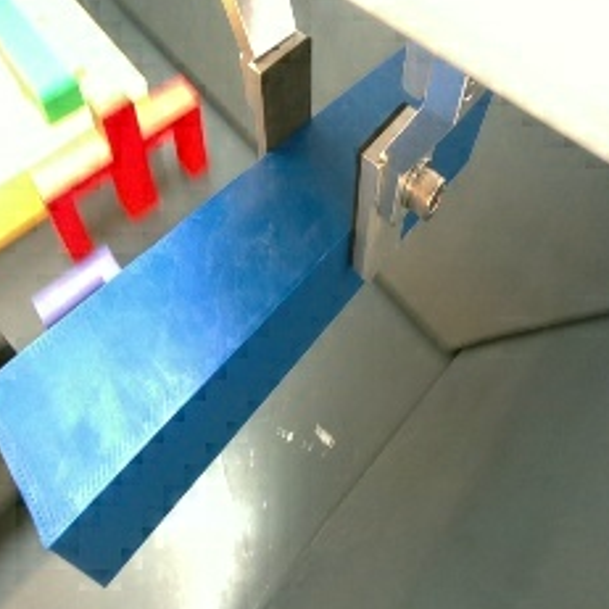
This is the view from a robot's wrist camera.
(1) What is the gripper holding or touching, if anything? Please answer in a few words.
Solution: A long blue block
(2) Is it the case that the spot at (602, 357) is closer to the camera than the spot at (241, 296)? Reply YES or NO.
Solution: NO
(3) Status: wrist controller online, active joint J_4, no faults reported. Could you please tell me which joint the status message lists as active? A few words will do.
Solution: Joint J_4
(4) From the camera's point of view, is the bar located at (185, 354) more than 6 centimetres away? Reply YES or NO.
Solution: YES
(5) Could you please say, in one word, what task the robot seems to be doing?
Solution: Stacking
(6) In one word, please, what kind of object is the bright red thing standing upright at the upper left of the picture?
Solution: Block
